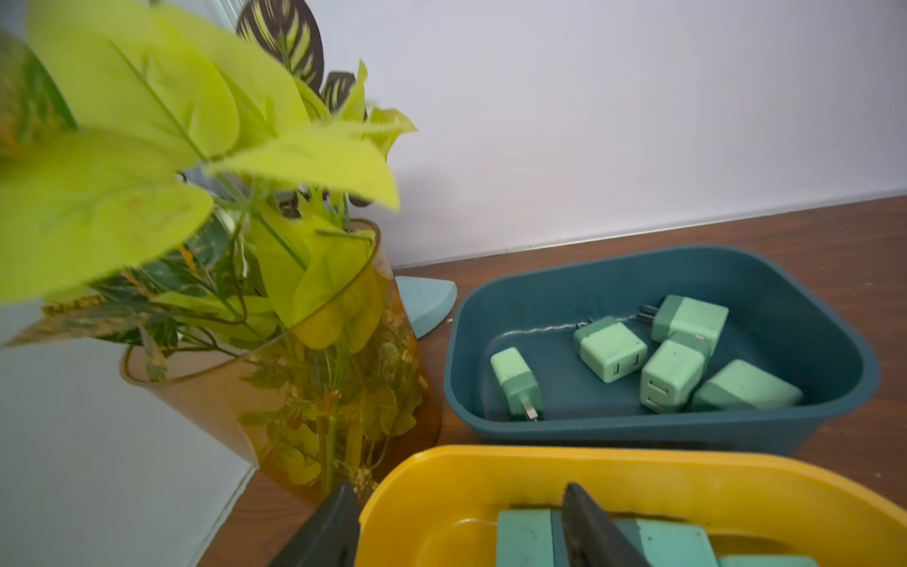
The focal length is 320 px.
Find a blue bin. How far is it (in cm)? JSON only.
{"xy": [785, 331], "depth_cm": 21.5}
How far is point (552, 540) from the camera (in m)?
0.179
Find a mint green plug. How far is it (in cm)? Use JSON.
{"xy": [609, 347], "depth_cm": 26.5}
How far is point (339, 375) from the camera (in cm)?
20.6
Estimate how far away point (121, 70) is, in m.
0.100
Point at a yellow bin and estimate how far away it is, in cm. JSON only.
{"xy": [766, 504], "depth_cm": 15.8}
